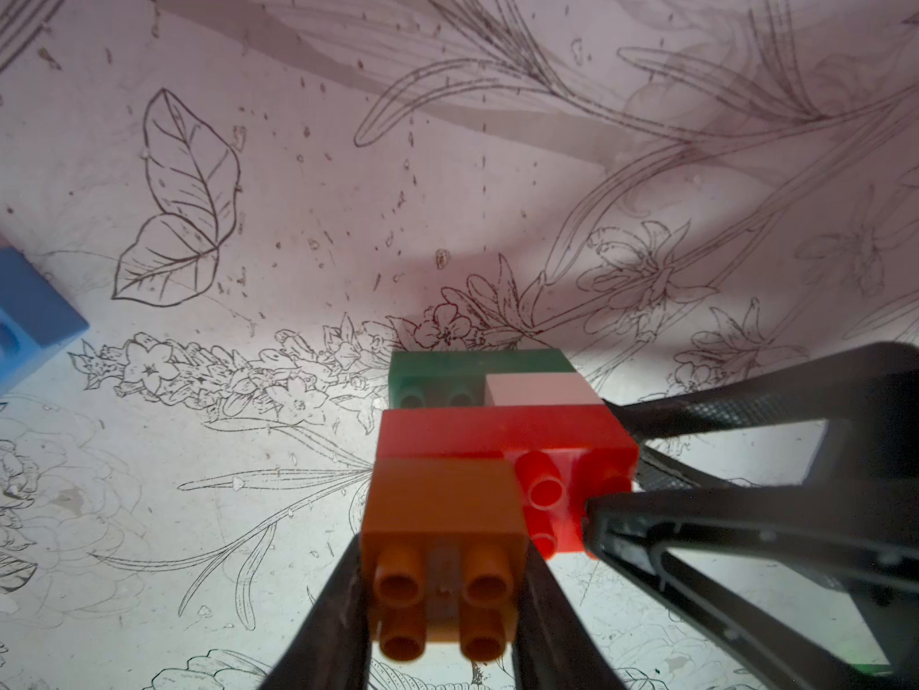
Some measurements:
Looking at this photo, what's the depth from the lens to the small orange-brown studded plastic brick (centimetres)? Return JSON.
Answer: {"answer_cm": 7.2}
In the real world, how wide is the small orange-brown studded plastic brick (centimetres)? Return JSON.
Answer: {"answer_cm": 3.1}
